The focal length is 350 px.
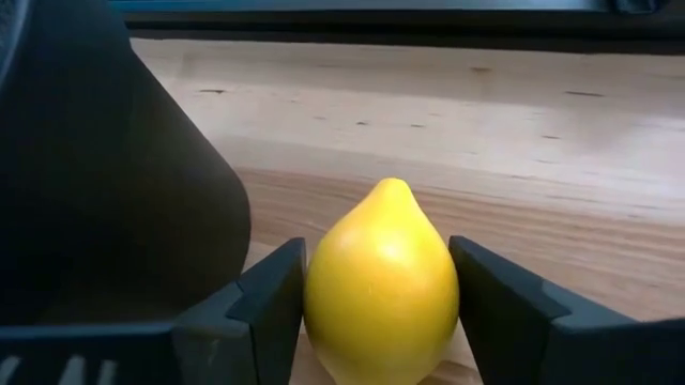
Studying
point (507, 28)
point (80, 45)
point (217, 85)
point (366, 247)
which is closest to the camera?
point (80, 45)

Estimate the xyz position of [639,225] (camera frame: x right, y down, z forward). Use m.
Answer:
(0.088, 0.010, 0.105)

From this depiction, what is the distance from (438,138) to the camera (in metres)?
0.129

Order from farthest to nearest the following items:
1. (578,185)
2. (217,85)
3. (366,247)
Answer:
1. (217,85)
2. (578,185)
3. (366,247)

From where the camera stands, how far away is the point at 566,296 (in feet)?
0.220

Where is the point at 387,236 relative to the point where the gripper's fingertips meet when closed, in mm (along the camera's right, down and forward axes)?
(-1, -8, -24)

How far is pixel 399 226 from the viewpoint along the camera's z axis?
0.287 feet

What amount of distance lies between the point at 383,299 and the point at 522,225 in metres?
0.061

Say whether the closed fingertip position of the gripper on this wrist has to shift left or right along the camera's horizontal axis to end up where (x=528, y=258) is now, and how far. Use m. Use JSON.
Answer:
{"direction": "right", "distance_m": 0.046}

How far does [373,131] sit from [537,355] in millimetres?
94

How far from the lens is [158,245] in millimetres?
85

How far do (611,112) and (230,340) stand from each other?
134 millimetres

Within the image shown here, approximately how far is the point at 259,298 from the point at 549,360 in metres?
0.054

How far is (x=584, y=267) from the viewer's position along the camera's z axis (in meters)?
0.105

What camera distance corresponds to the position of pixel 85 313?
0.068m

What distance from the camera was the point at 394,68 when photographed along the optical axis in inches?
5.59

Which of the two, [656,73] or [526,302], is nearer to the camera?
[526,302]

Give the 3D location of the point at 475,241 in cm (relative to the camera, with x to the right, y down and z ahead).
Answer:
(4.2, 1.6, 11.5)

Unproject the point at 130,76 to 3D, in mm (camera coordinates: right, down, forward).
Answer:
(-48, -25, 74)

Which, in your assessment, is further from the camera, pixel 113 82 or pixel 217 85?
pixel 217 85

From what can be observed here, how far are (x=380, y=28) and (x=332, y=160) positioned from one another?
0.064 metres

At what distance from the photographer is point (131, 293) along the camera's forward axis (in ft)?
0.255

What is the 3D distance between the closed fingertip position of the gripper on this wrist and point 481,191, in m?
0.041

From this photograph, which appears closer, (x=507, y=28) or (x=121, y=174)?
(x=121, y=174)

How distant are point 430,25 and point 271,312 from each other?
12.8 centimetres

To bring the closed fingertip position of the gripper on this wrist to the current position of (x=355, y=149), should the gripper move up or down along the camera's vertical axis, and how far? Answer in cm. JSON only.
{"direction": "up", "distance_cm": 3.6}

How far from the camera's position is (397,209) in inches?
3.60
